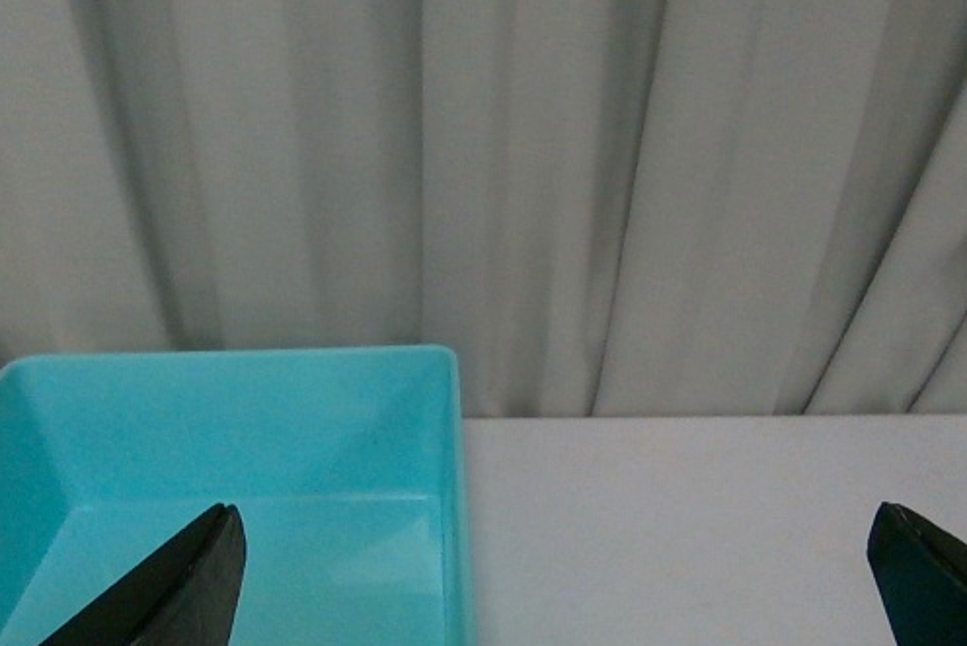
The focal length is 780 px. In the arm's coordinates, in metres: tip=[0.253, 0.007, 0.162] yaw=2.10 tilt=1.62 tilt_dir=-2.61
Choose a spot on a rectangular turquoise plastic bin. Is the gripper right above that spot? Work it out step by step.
Rectangular turquoise plastic bin: at (82, 457)
Going straight down, the gripper lands: below the picture
Offset right in the picture ≈ -0.230 m
Offset up in the picture ≈ 0.284 m
Picture right, in the arm's axes = (cos(yaw), sin(yaw)) = (cos(2.10), sin(2.10)) = (-0.505, 0.863)
Picture up, in the arm's axes = (-sin(yaw), cos(yaw)) = (-0.863, -0.505)
Move = offset right × picture right + offset up × picture up = -0.230 × (-0.505, 0.863) + 0.284 × (-0.863, -0.505) = (-0.129, -0.342) m
New position = tip + move = (0.253, 0.007) + (-0.129, -0.342) = (0.124, -0.335) m
Distance to move = √((-0.129)² + (-0.342)²) = 0.366 m
Lined up (within 0.02 m)? 0.366 ≥ 0.02, so no
